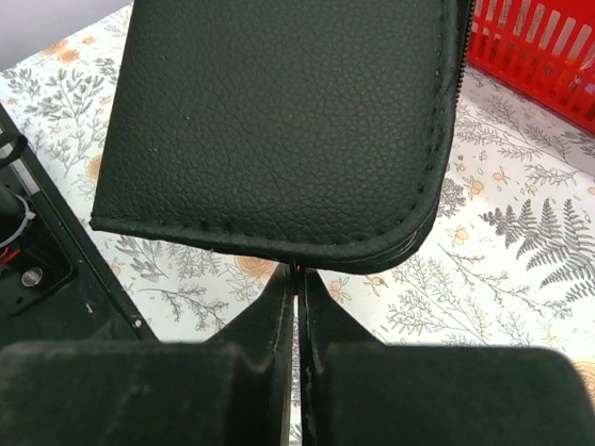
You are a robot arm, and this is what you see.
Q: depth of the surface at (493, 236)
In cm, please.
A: 38.4 centimeters.
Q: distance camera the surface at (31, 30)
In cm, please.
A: 59.7 centimeters.
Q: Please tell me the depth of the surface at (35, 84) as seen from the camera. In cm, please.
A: 55.1 centimeters.
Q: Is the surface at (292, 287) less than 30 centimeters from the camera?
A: Yes.
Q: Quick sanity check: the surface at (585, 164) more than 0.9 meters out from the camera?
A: No.
